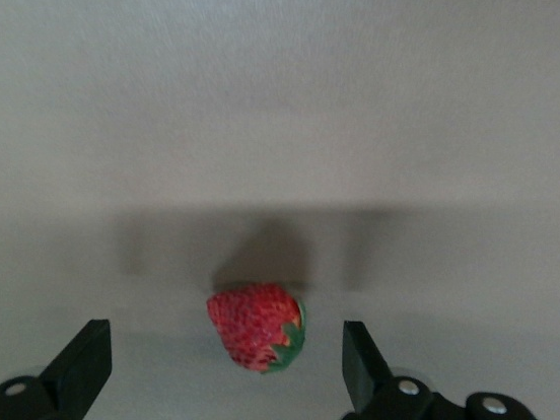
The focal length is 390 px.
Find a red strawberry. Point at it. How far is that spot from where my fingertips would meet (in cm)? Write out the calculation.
Where the fingertips would meet: pixel (228, 329), depth: about 16.4 cm
Red strawberry: pixel (260, 321), depth: about 13.6 cm
Forward = object depth - fingertip depth = 13.6 - 16.4 = -2.8 cm
Right of the fingertips: about 1.3 cm
Down from the fingertips: about -1.3 cm
Distance = sqrt(forward^2 + right^2 + down^2) = sqrt((-2.8)^2 + 1.3^2 + (-1.3)^2) = 3.3 cm
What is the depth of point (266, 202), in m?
0.151
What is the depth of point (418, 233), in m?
0.149
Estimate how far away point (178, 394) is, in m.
0.168
